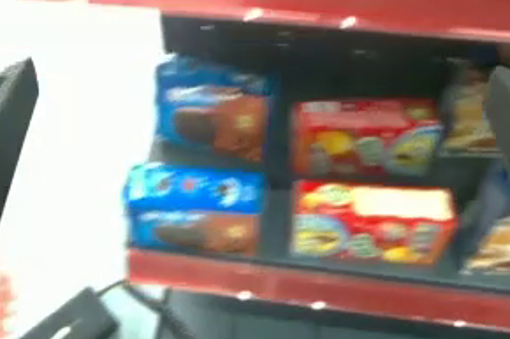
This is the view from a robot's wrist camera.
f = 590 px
Where along the depth axis is the red snack box at pixel (357, 222), counting from the camera? Answer: 553 mm or so.
Measure longest side of the red snack box at pixel (357, 222). Answer: That's around 147 mm.
